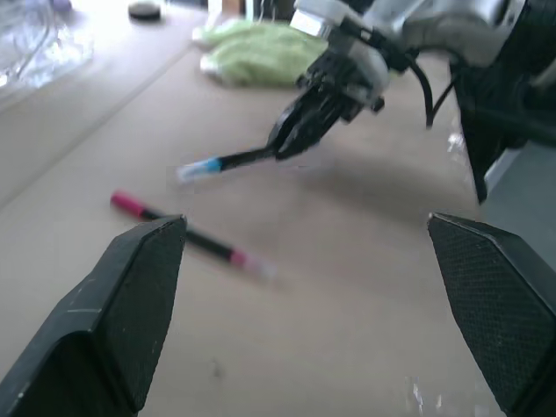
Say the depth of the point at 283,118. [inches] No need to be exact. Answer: 12 in.
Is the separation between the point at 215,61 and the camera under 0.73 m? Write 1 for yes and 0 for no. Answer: 1
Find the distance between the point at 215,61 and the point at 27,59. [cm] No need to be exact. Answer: 20 cm.
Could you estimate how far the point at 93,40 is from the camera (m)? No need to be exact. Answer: 0.46 m.
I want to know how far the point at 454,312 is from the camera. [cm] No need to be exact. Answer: 9 cm.
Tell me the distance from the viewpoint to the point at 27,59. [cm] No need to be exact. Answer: 37 cm.
